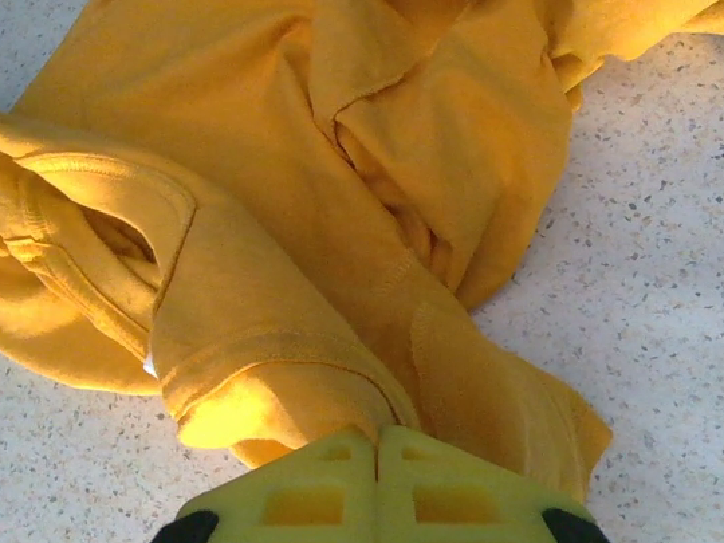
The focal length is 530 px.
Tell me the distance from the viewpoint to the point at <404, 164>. It's 22.7 cm away.
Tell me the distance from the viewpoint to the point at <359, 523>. It's 6.2 cm away.
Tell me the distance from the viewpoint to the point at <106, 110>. It's 30.1 cm away.
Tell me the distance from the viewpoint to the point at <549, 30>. It's 22.6 cm away.
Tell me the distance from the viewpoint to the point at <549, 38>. It's 22.7 cm away.
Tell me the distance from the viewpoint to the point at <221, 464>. It's 24.5 cm away.
